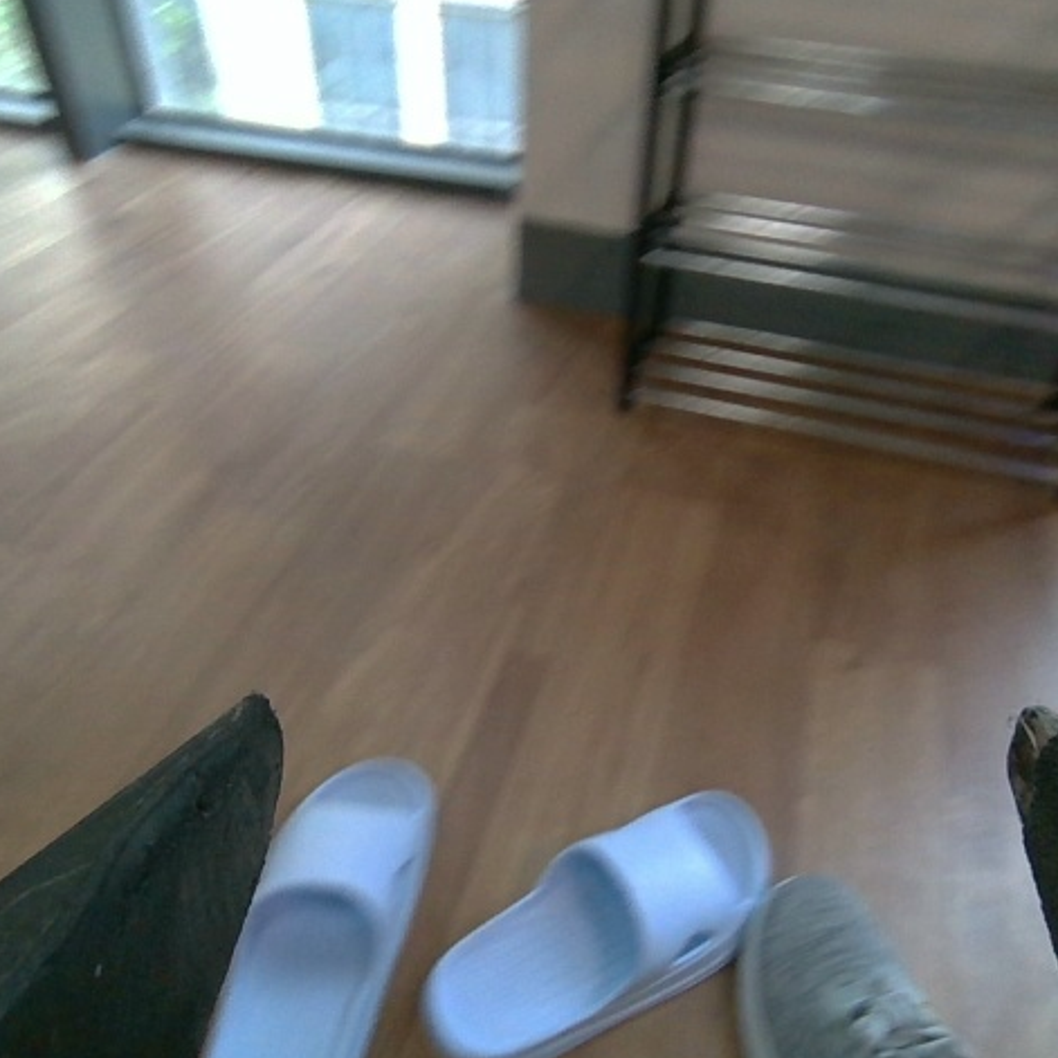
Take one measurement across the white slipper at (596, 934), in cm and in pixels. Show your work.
True span ≈ 24.0 cm
Edges: (427, 1021), (767, 847)
Span in pixels = √((767 − 427)² + (1021 − 847)²) = 382 px
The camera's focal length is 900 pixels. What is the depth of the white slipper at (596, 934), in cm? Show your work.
Distance from the camera = focal length × true span / span in pixels = 900 × 24.0 / 382 = 56.5 cm
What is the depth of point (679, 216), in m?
1.036
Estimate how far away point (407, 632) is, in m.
0.760
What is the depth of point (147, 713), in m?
0.697
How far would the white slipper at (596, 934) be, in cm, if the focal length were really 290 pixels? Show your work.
Distance from the camera = focal length × true span / span in pixels = 290 × 24.0 / 382 = 18.2 cm
